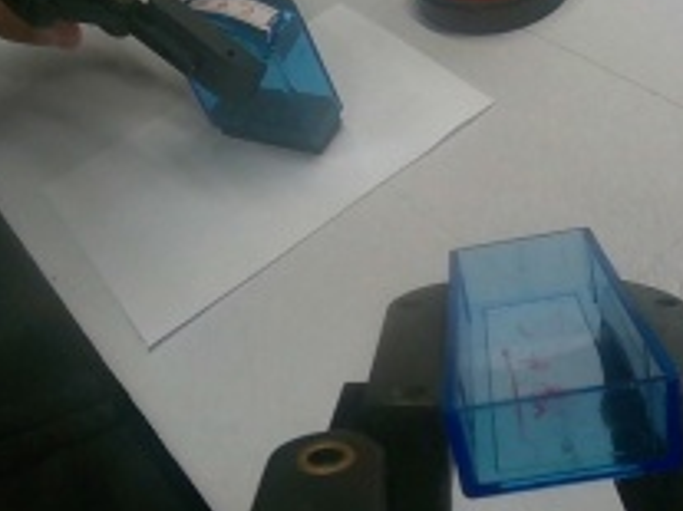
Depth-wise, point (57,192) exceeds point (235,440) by 93 mm.
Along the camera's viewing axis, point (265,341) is 231 mm out.
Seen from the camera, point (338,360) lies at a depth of 218 mm.
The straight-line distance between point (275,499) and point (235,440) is 151 mm.
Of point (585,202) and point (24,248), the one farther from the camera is point (24,248).
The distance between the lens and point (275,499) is 66 mm.
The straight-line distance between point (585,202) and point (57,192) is 204 mm.
